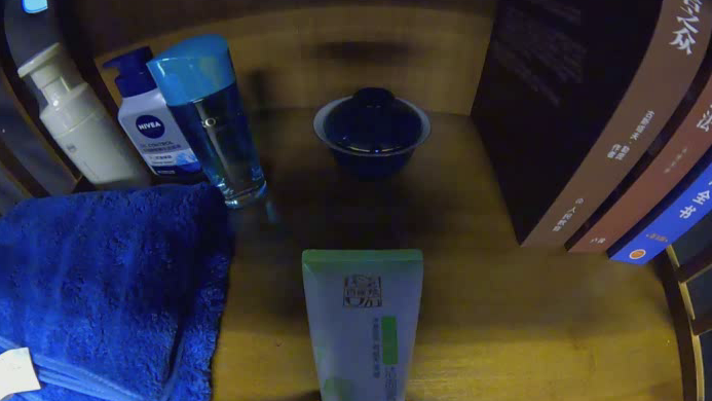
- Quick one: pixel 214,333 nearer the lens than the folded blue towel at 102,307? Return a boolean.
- False
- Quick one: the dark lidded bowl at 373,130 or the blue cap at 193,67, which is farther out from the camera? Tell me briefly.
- The dark lidded bowl is further away.
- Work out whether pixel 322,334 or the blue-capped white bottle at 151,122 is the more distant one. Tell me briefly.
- That's the blue-capped white bottle at 151,122.
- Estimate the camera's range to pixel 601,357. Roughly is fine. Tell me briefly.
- It's about 14 cm away.
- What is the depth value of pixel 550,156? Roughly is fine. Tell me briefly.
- It's about 16 cm away.
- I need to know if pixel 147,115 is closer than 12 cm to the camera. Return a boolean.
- False
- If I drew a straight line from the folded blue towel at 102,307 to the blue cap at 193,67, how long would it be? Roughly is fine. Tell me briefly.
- Estimated: 14 cm.
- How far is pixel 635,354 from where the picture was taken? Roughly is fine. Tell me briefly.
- 14 cm.
